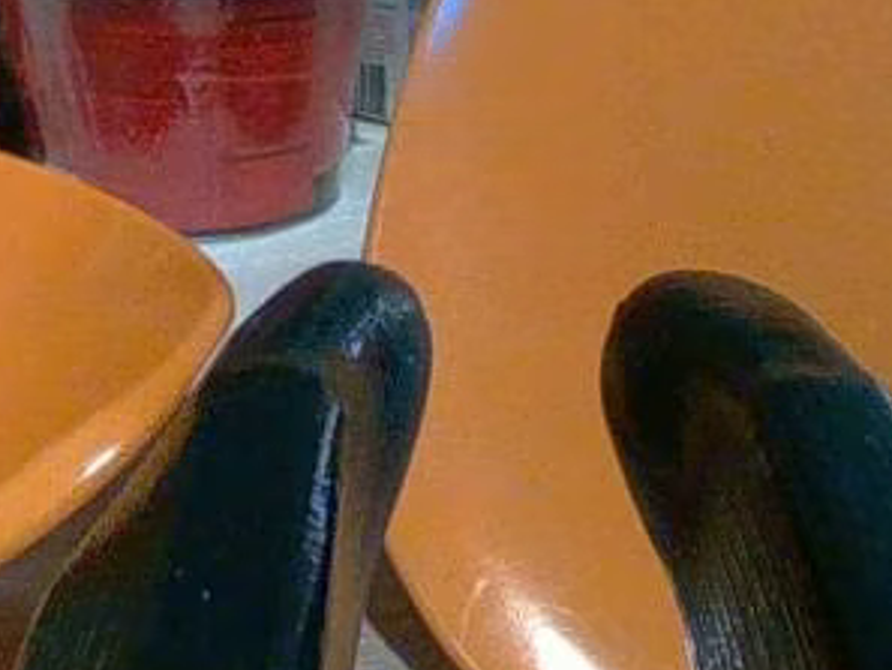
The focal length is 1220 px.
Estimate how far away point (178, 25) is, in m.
0.349
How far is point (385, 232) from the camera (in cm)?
20.2
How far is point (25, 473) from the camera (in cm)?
16.8
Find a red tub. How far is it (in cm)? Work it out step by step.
Position in the image: (178, 85)
Edges: (17, 76), (350, 90)
Apparent size = √((350 − 17)² + (90 − 76)²) = 333 px
Physical size ≈ 10.4 cm
Distance = focal length × physical size / apparent size = 1220 × 10.4 / 333 = 38.1 cm
